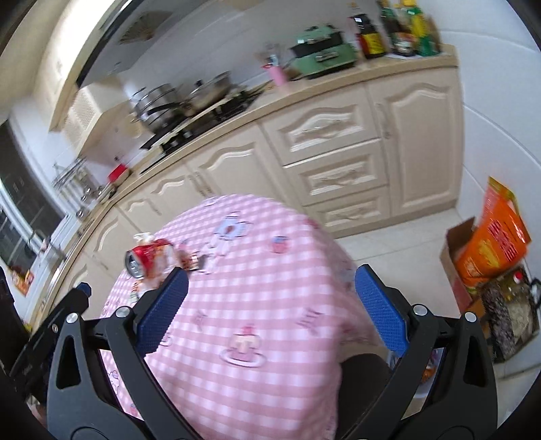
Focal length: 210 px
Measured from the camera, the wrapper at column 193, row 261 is 0.33 m away.
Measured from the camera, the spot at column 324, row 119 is 0.67 m away.
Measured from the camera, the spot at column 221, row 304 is 0.25 m away.
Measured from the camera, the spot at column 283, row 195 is 0.93 m away.
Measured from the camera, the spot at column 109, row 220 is 1.13 m away.
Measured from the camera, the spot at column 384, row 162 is 0.74 m away.
